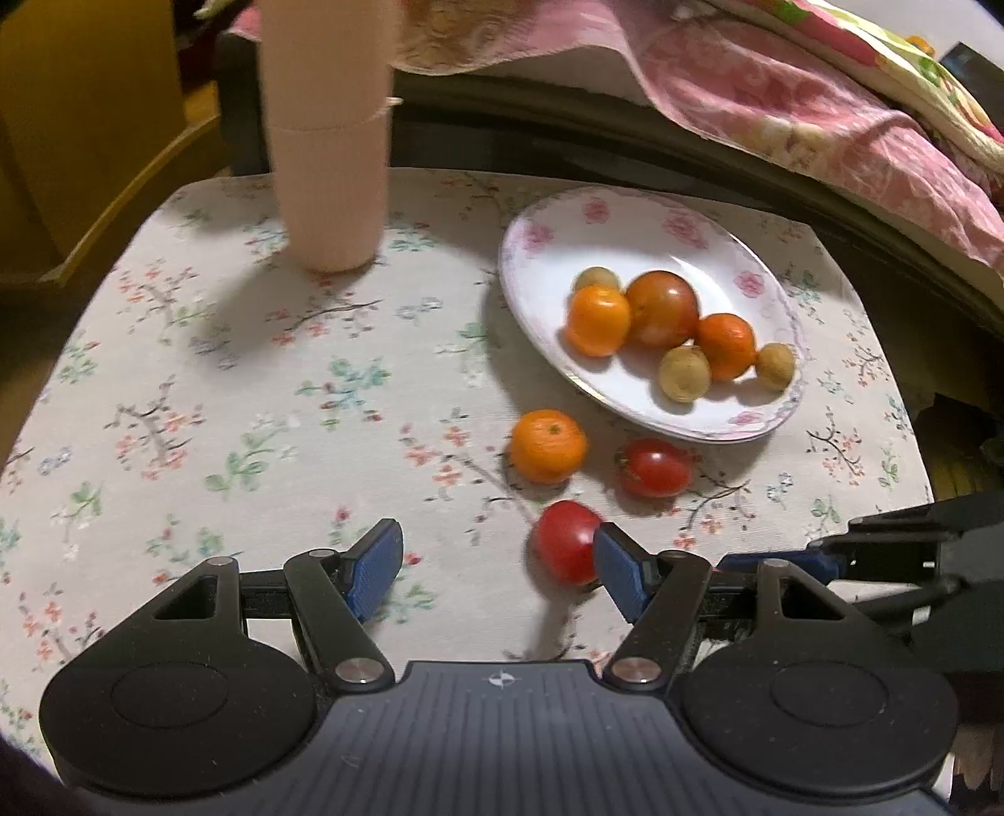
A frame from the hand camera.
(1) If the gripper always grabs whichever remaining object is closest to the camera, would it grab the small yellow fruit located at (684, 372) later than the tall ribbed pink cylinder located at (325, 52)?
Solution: yes
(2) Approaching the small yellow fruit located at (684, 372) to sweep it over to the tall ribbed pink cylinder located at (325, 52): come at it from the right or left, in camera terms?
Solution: right
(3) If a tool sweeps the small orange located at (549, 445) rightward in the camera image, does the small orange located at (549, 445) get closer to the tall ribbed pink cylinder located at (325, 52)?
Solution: no
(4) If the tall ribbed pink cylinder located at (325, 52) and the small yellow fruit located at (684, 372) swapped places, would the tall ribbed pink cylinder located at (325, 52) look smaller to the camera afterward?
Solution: yes
